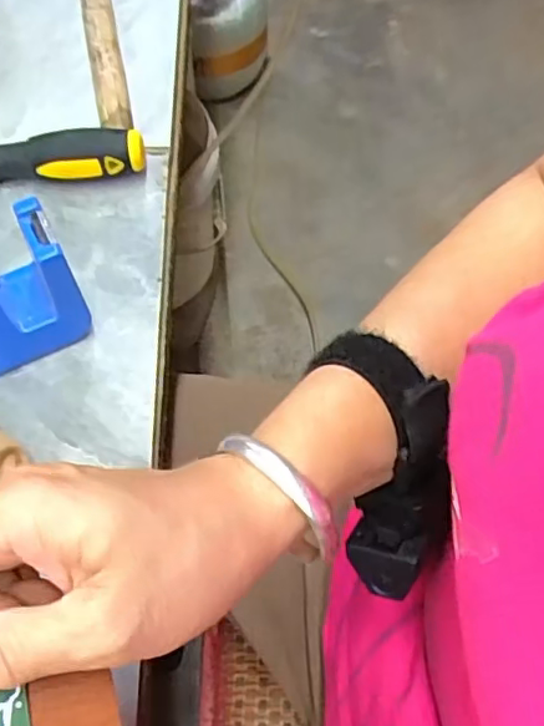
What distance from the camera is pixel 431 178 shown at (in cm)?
149.2

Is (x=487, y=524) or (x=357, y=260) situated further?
(x=357, y=260)

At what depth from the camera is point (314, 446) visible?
25.0 centimetres

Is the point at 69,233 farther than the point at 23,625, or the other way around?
the point at 69,233

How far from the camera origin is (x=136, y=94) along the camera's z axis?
0.520 meters

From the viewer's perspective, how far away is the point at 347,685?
1.131 feet

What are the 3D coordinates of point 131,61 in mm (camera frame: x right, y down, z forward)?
(-104, -218, 538)

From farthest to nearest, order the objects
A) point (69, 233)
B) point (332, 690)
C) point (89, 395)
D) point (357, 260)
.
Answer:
point (357, 260), point (69, 233), point (89, 395), point (332, 690)

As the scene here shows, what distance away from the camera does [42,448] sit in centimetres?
39.0

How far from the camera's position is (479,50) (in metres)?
1.557

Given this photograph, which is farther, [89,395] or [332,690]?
[89,395]

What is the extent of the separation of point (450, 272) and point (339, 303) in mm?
1037

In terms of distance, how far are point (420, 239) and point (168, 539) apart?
3.952 feet

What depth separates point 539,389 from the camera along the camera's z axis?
7.25 inches

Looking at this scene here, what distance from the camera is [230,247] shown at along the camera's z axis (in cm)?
129.8

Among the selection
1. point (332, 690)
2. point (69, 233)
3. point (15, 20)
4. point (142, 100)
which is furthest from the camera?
point (15, 20)

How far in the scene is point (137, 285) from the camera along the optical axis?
0.448 meters

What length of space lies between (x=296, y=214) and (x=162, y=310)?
98.2 cm

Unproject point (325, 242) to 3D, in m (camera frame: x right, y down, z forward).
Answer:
(0.097, -0.218, 1.338)

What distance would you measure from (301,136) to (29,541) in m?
1.412

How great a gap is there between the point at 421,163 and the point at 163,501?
1.434 meters

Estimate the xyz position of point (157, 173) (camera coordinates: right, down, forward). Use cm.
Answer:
(-7.8, -12.6, 49.0)

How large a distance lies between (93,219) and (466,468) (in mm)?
342
